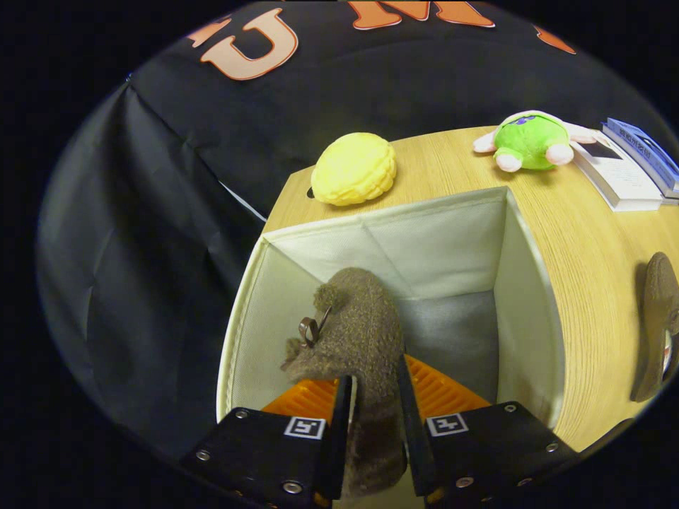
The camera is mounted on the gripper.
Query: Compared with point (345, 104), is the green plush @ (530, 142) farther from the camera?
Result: no
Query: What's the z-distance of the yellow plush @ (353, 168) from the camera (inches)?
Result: 13.7 inches.
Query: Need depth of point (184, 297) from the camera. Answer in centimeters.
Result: About 62.4 centimeters from the camera.
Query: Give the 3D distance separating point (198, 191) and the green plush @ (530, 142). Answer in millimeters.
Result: I get 890 millimeters.
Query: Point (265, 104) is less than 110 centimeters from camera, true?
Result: yes
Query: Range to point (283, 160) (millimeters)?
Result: Maybe 709 millimeters.
